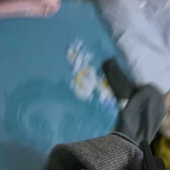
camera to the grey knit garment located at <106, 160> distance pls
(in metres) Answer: 0.082 metres
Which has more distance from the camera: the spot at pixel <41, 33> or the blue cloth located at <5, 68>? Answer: The spot at pixel <41, 33>
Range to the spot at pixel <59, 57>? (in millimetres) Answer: 420 millimetres
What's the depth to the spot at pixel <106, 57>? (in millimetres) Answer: 538 millimetres
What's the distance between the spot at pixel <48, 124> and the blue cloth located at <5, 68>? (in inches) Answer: 6.5 inches
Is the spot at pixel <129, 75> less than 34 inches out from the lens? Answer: Yes
